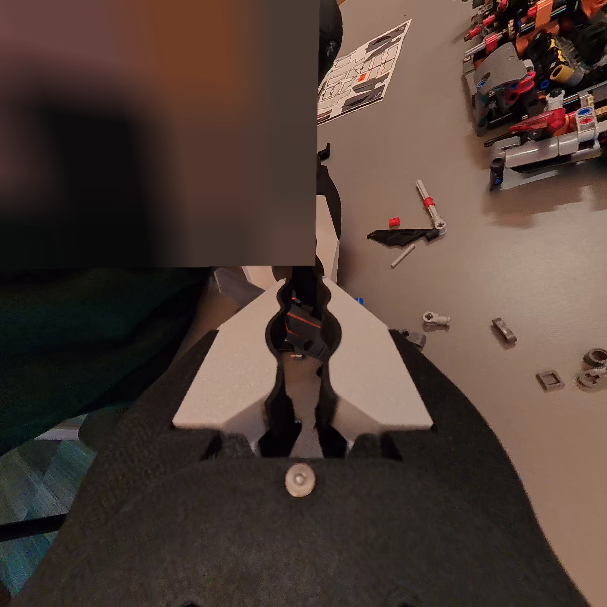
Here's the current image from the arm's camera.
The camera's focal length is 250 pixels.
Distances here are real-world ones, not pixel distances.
- est. distance the spot at (465, 178) to the spot at (383, 182): 0.07 m
- distant one of the spot at (103, 359), the spot at (465, 178): The spot at (103, 359)
- distance from camera to the spot at (455, 100): 0.25 m
- greater camera distance (the spot at (556, 491), the spot at (383, 182)): The spot at (383, 182)
- the spot at (93, 278) camera depth: 0.24 m
